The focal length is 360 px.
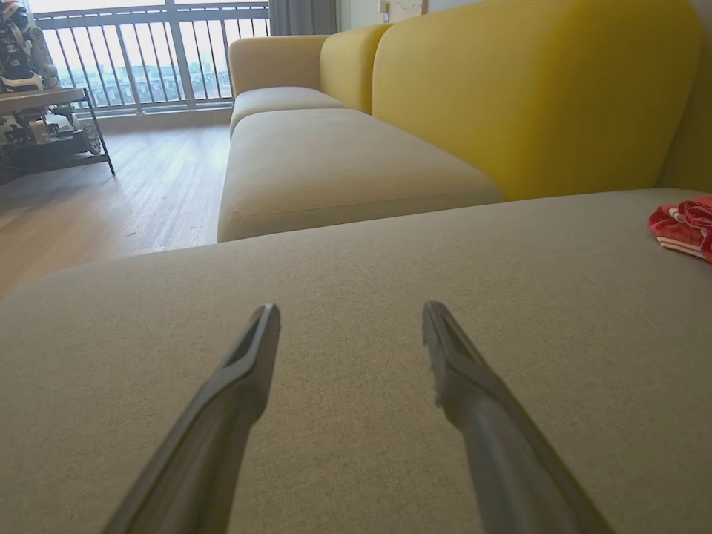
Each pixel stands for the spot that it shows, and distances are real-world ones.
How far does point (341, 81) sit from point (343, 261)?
6.313 ft

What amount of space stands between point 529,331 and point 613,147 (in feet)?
1.997

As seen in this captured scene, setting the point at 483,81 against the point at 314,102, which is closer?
the point at 483,81

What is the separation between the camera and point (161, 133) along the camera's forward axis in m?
3.045

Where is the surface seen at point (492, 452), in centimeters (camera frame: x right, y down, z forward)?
(2.4, 3.3, 6.3)

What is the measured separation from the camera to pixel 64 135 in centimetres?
224.7

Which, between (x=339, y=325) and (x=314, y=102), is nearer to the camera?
(x=339, y=325)

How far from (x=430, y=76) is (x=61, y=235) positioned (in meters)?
1.443

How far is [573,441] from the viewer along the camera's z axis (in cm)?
20.1

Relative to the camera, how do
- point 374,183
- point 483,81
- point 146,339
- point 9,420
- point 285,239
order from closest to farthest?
point 9,420 < point 146,339 < point 285,239 < point 374,183 < point 483,81

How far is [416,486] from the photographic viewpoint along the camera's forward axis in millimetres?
182

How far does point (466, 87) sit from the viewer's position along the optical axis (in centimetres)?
89.1

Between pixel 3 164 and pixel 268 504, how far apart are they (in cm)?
286.0

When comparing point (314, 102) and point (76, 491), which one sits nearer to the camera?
point (76, 491)

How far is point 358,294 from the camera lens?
31.7cm

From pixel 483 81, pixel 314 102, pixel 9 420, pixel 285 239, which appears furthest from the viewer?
pixel 314 102

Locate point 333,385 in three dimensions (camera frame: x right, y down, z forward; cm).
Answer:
(-1.5, 7.7, 23.3)

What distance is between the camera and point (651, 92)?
0.642 metres

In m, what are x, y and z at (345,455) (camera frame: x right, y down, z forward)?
(-0.005, 0.104, 0.195)

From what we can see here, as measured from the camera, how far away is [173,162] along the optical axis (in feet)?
7.353

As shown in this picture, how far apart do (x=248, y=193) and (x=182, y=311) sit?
407mm

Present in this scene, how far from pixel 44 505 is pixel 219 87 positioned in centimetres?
398.9

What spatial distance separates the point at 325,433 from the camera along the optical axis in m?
0.206
